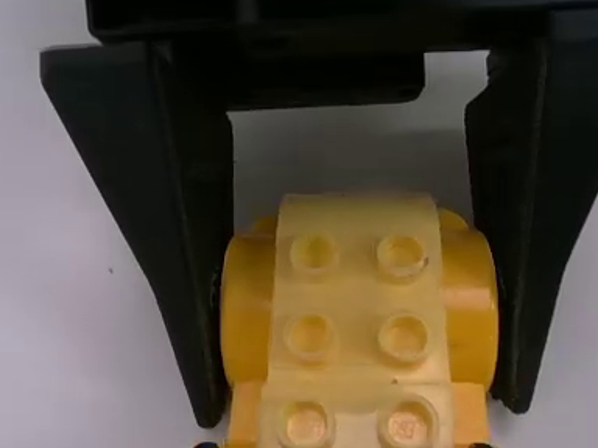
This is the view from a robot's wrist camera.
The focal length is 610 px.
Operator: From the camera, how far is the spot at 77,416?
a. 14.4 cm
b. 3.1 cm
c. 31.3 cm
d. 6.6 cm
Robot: a
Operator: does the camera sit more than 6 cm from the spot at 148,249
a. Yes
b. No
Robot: a
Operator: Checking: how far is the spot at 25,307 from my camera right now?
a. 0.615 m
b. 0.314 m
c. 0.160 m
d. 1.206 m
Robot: c
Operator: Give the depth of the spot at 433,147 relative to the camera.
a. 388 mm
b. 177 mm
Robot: b
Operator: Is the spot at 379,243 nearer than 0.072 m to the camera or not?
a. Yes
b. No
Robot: b
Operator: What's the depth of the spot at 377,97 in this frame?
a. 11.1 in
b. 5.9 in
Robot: b
